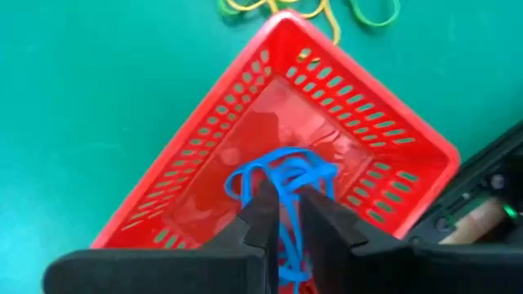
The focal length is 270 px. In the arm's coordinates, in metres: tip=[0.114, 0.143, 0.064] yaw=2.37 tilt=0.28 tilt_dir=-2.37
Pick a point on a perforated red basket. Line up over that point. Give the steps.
Perforated red basket: at (263, 129)
Where the gripper would land: (280, 169)
Gap right in the image ≈ -0.011 m
Gap up in the image ≈ 0.026 m
Image right, in the arm's axes = (cos(yaw), sin(yaw)) = (cos(2.37), sin(2.37)) = (-0.717, 0.697)
Image up, in the arm's axes = (-sin(yaw), cos(yaw)) = (-0.697, -0.717)
Move = gap right × image right + gap up × image up = -0.011 × (-0.717, 0.697) + 0.026 × (-0.697, -0.717) = (-0.010, -0.026) m
New position = tip + move = (0.114, 0.143) + (-0.010, -0.026) = (0.104, 0.117) m
Distance to move = √((-0.010)² + (-0.026)²) = 0.028 m
Lined up before moving (within 0.02 m)? 0.028 ≥ 0.02, so no
